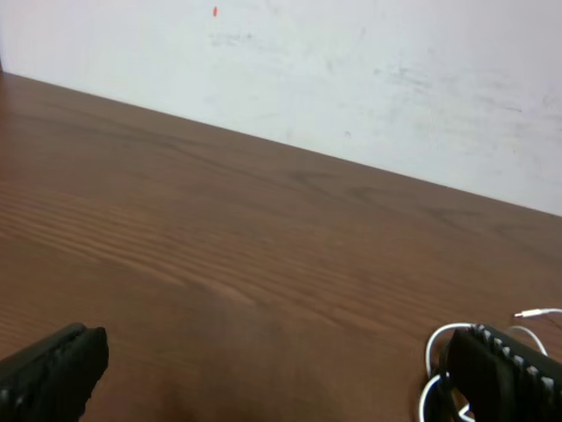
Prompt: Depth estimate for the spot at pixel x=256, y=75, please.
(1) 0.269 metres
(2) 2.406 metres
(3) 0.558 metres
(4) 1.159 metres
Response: 3

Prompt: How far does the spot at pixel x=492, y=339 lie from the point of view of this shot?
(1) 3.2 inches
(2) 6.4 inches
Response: 1

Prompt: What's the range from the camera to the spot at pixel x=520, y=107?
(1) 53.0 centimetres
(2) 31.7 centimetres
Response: 1

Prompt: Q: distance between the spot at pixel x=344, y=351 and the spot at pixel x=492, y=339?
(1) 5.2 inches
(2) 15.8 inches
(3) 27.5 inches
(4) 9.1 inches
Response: 4

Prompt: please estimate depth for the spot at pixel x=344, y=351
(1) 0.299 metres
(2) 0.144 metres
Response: 1

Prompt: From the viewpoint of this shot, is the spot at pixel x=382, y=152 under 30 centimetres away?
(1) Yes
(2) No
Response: 2

